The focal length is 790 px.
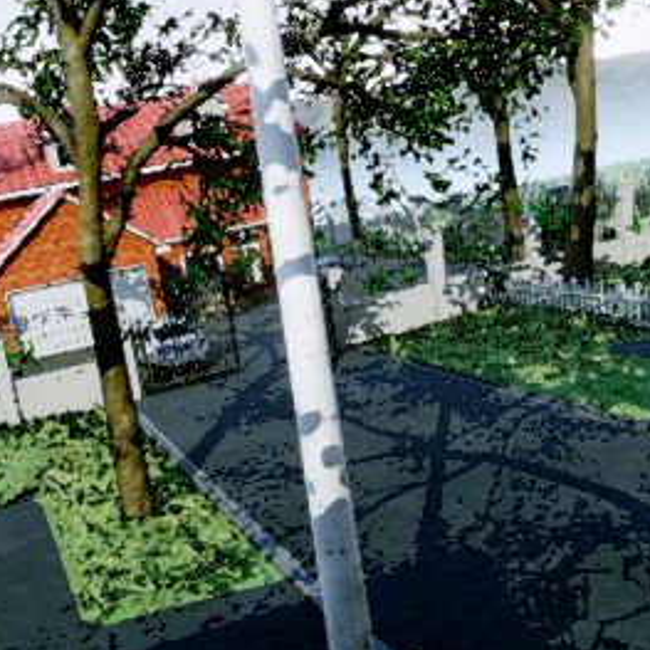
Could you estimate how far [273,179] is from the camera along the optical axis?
16.1ft

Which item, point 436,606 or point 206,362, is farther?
point 206,362

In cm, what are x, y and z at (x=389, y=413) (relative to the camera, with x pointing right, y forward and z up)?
(117, 1696, -187)

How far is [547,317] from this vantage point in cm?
2288

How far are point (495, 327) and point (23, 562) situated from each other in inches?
571

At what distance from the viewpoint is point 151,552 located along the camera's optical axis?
11398 mm

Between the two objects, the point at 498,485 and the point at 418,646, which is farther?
the point at 498,485

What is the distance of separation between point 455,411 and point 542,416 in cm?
161

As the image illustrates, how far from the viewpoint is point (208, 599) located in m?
10.1

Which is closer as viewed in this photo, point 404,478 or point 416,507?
point 416,507

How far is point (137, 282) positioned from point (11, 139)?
453 inches

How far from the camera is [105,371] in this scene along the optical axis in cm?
1228

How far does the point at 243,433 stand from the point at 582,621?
884cm

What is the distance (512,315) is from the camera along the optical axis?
23.2 meters

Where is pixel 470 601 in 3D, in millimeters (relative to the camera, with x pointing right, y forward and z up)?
(1604, 9742, -3266)

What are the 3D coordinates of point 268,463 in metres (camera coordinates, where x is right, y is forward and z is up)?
(-1.15, 14.90, -2.62)

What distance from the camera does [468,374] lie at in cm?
1902

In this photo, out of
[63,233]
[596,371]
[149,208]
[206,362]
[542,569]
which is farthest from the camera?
[149,208]

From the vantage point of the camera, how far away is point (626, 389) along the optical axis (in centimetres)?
1665

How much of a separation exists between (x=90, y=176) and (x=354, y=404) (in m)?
8.39

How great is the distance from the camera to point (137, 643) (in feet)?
29.8

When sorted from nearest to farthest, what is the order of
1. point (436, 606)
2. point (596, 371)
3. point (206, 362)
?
point (436, 606) → point (596, 371) → point (206, 362)

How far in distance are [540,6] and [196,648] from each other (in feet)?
66.9
